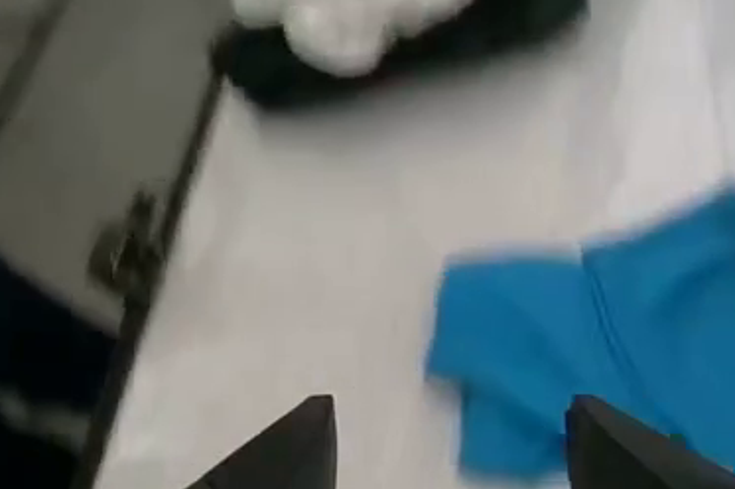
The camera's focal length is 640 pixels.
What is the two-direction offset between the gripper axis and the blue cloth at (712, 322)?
right 17.0 cm / down 7.2 cm
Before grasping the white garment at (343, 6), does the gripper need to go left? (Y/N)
Y
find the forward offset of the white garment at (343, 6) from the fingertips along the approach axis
approximately 43.5 cm
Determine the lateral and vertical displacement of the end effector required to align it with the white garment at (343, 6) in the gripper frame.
left 4.5 cm / up 10.6 cm
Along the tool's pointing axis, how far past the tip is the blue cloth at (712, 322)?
approximately 23.8 cm
